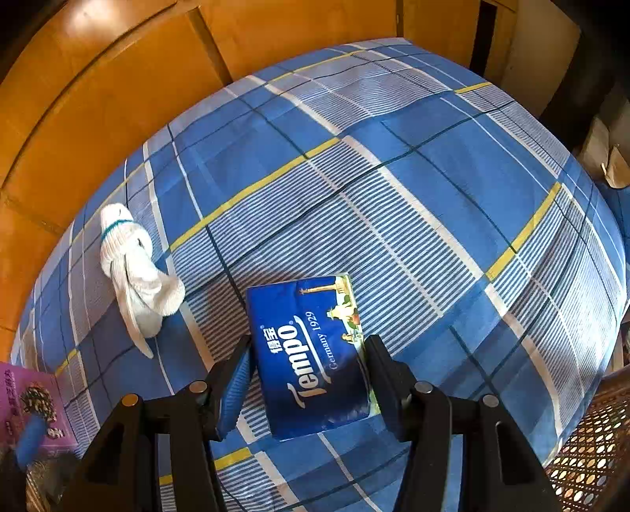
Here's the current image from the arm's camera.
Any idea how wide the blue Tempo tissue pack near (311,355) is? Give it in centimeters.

About 4.7 cm.

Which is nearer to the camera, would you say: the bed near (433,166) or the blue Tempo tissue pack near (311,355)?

The blue Tempo tissue pack is the nearer one.

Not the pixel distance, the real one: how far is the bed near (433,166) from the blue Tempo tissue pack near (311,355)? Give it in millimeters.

About 159 mm.

